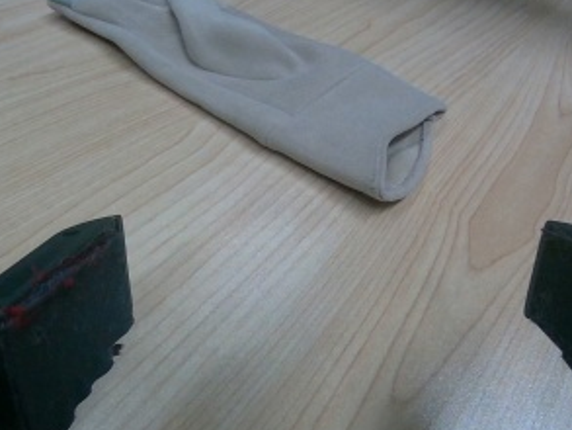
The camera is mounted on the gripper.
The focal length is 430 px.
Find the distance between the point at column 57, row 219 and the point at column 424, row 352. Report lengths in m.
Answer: 0.132
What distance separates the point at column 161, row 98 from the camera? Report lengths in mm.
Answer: 208
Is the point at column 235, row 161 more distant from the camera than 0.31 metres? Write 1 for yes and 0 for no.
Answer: 0
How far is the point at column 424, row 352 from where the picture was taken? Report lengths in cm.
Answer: 12.6
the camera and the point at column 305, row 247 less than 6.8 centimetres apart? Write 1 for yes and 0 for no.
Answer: 0
